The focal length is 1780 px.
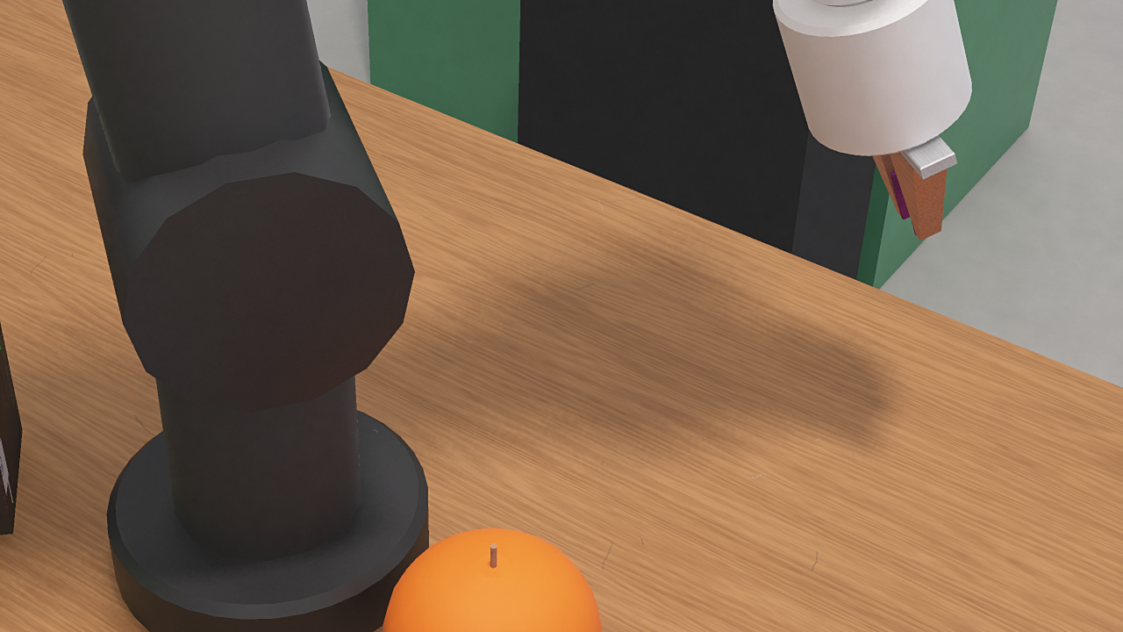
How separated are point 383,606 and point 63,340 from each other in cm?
25.1

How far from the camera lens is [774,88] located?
2.059 metres

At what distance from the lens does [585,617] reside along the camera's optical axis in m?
0.660

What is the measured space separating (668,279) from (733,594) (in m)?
0.221

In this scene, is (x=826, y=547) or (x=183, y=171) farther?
(x=826, y=547)

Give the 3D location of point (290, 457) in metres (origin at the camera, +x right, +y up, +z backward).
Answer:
(-0.104, -0.054, -0.683)

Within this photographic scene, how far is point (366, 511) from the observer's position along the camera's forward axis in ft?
2.412

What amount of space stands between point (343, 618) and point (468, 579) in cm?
8.0

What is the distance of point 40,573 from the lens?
0.749 meters

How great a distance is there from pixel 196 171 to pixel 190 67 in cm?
3.8

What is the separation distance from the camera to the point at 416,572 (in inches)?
26.19

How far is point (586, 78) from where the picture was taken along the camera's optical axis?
7.279 ft

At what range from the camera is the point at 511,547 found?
2.183ft

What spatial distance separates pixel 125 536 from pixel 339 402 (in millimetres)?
111

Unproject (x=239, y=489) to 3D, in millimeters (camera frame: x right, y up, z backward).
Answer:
(-125, -67, -688)

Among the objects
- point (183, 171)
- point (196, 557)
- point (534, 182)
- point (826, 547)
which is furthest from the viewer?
point (534, 182)

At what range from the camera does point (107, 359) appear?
86.1 cm

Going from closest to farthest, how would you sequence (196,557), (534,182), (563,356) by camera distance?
1. (196,557)
2. (563,356)
3. (534,182)

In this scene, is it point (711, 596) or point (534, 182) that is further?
point (534, 182)

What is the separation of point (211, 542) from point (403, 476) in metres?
0.087

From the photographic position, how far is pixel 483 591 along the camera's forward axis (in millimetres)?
647

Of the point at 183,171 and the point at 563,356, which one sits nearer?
the point at 183,171

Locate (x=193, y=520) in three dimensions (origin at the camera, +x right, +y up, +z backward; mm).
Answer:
(-147, -82, -711)
